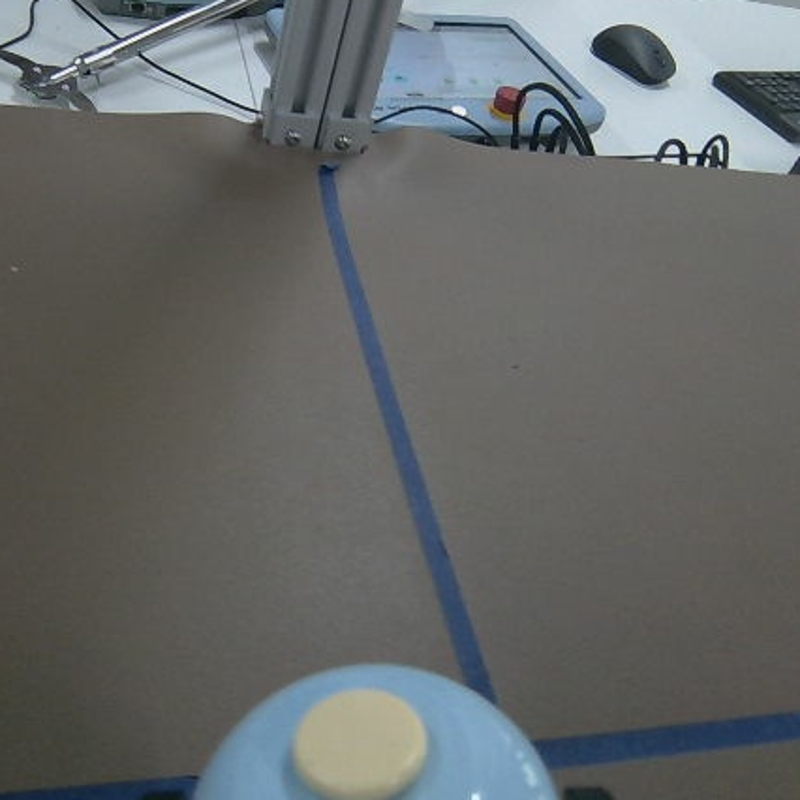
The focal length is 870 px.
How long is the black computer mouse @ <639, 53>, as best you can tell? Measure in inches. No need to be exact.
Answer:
I'd put the black computer mouse @ <639, 53> at 4 in.
